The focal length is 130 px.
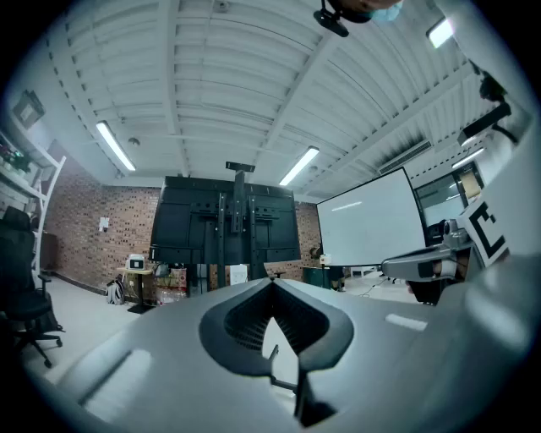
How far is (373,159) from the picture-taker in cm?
237.2

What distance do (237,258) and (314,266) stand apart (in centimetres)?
296.9

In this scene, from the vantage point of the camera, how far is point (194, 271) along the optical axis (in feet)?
6.246

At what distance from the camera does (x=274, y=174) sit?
2896 mm

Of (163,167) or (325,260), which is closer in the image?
(325,260)

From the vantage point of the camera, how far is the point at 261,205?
0.976m

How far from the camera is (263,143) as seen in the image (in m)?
2.050

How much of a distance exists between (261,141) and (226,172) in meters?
1.187

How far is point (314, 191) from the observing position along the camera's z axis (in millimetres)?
3769

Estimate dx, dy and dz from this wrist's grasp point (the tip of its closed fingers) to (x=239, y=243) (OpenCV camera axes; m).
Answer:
(-0.223, 0.133, 0.777)

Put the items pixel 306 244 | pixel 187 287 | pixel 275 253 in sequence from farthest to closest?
pixel 306 244 > pixel 187 287 > pixel 275 253

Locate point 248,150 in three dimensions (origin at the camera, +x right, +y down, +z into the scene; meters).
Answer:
(-0.393, -1.249, 2.237)

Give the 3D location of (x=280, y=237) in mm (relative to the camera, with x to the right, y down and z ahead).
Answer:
(86, 167, 1045)

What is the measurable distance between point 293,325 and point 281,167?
9.342 feet

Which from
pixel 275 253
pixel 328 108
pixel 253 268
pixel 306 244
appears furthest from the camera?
pixel 306 244

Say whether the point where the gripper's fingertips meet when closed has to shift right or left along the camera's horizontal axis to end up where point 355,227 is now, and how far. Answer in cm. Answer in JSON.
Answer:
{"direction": "right", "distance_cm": 96.8}

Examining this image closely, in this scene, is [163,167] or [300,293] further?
[163,167]

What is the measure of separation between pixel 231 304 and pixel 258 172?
9.521 ft

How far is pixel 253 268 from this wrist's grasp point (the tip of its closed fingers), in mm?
728

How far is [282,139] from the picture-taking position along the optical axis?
2.008 meters

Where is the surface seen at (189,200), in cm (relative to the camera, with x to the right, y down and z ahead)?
(-61.2, -13.1, 88.1)

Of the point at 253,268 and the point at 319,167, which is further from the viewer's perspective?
the point at 319,167

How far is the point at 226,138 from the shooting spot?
1.899m

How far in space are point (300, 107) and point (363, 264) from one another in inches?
83.77

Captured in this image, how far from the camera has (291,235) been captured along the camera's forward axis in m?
1.087

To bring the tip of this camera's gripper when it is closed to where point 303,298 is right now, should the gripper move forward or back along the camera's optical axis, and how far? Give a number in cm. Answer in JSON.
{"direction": "back", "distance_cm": 3.9}

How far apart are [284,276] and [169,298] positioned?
2346 mm
